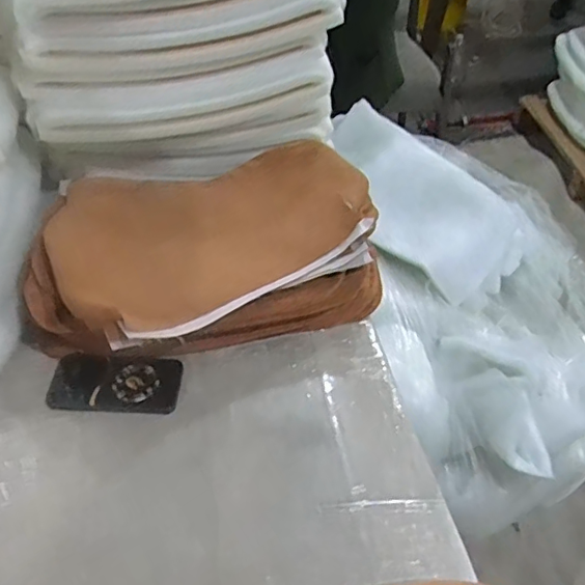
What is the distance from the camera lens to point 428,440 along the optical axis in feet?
3.775

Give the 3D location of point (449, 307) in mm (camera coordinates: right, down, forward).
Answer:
(350, 34, 1318)

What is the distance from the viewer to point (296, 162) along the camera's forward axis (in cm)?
89.0

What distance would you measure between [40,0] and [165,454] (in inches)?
23.04

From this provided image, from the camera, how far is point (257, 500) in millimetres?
673

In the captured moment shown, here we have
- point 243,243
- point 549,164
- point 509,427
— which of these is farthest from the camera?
point 549,164

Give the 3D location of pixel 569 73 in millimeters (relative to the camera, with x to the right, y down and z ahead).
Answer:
(993, -785, 2116)

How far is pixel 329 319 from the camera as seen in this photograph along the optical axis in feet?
2.718

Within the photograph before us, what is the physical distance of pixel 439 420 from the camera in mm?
1152

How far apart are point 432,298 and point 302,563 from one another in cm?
78.7

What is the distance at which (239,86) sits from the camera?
0.923 metres

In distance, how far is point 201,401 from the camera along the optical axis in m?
0.787

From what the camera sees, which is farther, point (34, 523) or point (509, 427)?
point (509, 427)

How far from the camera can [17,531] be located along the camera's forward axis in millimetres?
645

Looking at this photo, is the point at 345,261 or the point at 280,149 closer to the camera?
the point at 345,261

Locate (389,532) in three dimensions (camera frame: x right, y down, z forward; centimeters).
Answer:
(10.8, 26.8, 66.0)

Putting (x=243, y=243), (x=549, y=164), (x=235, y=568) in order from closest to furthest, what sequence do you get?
(x=235, y=568) → (x=243, y=243) → (x=549, y=164)

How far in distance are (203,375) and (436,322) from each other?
0.647 metres

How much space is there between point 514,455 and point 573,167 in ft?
4.497

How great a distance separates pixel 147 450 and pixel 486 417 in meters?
0.691

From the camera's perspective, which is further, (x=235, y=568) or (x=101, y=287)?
(x=101, y=287)

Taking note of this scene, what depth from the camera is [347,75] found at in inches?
64.76

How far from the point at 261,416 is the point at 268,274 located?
0.183 metres
